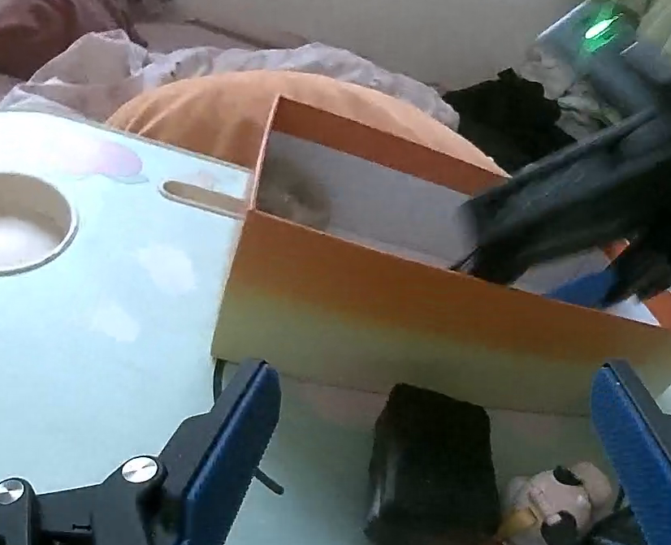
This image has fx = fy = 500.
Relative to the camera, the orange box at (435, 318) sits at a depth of 0.18 metres.
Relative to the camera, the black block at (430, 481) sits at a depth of 0.14 metres.
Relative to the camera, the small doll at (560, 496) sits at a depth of 0.15 metres.
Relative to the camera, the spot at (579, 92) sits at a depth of 1.29 metres.
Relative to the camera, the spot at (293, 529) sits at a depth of 0.14 metres.
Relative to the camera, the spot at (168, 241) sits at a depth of 0.23 metres.
